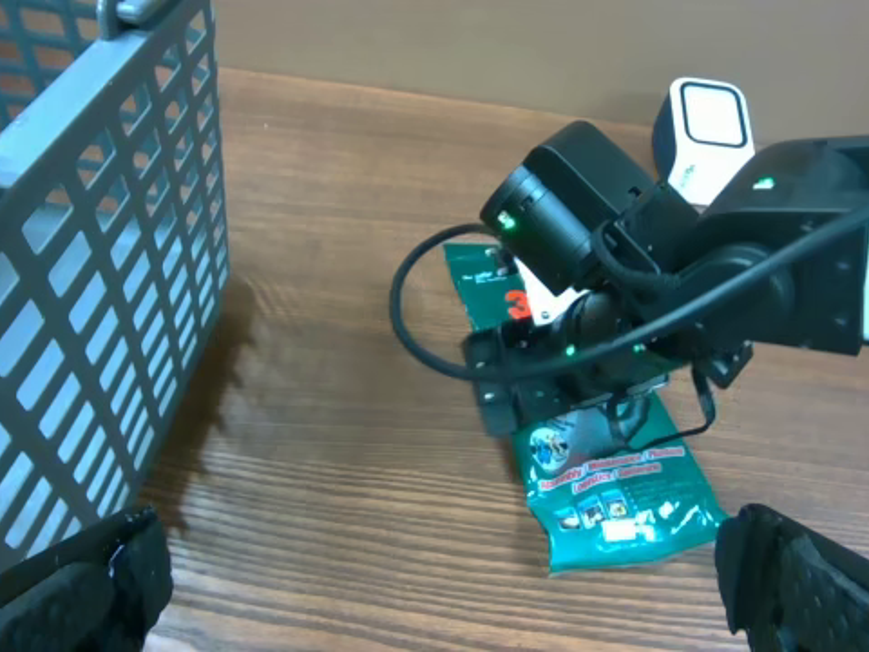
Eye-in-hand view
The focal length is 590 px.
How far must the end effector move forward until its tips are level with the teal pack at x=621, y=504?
0.228 meters or so.
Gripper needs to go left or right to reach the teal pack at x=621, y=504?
I'm going with right.
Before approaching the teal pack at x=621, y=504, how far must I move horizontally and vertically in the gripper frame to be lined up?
The gripper should go 0.112 meters to the right and 0.205 meters down.
